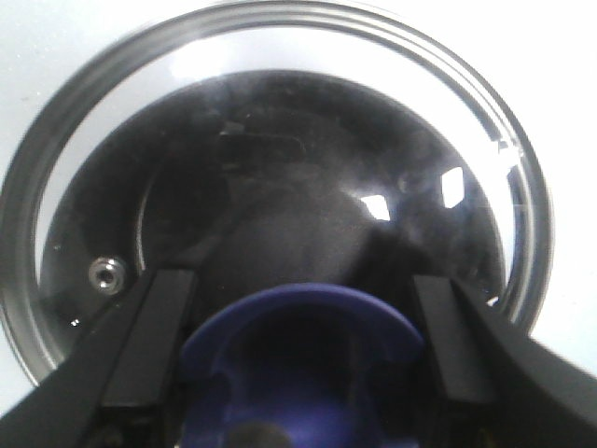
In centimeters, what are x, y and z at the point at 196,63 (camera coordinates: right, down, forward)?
(-5.0, -6.7, 22.1)

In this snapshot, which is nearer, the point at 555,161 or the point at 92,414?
the point at 92,414

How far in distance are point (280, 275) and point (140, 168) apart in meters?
0.083

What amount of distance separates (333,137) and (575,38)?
0.479ft

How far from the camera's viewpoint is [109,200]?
0.210m

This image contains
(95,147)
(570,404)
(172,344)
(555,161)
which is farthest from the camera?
(555,161)

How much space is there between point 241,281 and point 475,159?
13.7 cm

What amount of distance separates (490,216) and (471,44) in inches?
3.64

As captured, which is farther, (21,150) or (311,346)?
(21,150)

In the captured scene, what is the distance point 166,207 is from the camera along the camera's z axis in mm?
219

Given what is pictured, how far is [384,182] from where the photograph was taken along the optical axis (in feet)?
0.735

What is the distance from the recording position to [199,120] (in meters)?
0.214

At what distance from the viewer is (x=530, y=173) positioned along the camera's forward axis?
0.802 feet

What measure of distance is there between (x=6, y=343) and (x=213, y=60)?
19.6 cm

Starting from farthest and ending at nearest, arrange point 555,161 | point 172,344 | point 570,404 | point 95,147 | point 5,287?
point 555,161 → point 95,147 → point 5,287 → point 172,344 → point 570,404

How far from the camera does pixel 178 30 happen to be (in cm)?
21.7

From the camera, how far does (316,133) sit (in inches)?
8.82

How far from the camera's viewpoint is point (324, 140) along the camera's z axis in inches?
8.84

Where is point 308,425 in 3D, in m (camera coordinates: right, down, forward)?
(0.002, 0.048, 0.100)

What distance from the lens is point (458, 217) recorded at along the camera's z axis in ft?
0.722

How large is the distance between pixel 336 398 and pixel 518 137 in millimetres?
193

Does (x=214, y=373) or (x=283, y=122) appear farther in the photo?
(x=283, y=122)

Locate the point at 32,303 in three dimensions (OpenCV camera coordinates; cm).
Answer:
(-11.2, 4.2, 19.3)
